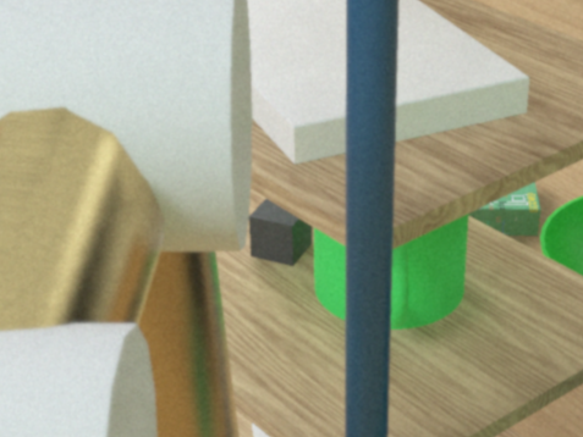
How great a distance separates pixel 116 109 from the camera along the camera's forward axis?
319 mm

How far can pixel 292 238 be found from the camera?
2.581 ft

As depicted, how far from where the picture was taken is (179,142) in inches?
12.65

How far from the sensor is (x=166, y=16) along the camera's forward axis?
1.069ft

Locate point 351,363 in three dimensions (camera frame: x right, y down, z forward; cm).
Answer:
(2.6, 6.4, 57.1)

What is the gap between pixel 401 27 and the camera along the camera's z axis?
2.262 ft

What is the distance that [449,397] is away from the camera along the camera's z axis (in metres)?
0.685

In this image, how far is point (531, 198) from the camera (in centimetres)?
112.0

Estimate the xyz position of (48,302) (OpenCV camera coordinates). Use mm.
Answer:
(-55, 19, 290)

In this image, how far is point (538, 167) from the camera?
0.604 meters

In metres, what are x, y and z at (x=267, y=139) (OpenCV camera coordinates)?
(-0.012, -0.038, 0.626)

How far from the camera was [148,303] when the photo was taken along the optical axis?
15.18 inches
